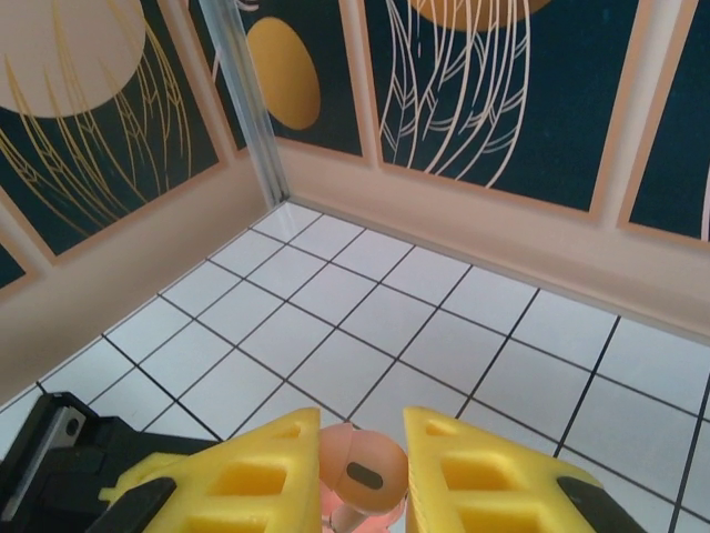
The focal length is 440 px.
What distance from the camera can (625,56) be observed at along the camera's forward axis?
0.41 metres

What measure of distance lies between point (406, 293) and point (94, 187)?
1.611 ft

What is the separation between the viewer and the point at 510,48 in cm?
46.9

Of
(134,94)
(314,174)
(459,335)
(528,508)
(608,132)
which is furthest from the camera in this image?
(314,174)

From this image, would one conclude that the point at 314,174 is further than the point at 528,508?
Yes

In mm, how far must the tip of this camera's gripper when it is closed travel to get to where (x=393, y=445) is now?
7

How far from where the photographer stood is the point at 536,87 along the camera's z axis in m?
0.48

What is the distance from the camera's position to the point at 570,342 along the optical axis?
1.712 ft

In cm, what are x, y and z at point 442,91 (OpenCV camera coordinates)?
(11.1, -22.7, 55.2)

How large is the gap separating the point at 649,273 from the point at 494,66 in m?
0.30

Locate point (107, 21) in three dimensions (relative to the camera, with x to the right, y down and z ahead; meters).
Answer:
(-0.340, -0.343, 0.596)

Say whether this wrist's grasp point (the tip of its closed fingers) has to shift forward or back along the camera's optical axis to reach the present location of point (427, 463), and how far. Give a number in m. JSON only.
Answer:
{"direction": "back", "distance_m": 0.026}

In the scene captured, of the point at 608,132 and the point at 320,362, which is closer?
the point at 608,132

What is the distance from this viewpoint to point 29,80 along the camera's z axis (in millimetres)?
553

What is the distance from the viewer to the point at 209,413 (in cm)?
52.8

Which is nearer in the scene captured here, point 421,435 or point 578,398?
point 421,435

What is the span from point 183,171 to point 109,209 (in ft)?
0.45

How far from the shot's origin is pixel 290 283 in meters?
0.68

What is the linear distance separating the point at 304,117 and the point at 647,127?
507 millimetres

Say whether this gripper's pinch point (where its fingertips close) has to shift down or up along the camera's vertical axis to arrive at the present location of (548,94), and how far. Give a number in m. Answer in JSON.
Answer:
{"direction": "up", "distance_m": 0.226}

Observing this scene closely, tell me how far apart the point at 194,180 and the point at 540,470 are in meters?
0.80

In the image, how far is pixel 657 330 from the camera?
51.6cm

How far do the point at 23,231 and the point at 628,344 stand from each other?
31.31 inches

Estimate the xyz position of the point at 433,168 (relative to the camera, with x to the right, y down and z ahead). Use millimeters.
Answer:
(114, -149, 635)

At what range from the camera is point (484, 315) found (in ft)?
1.89

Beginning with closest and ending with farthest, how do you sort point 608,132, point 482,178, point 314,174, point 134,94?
point 608,132 < point 482,178 < point 134,94 < point 314,174

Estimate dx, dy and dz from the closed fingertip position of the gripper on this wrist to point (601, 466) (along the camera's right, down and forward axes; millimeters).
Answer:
(234, 152, 321)
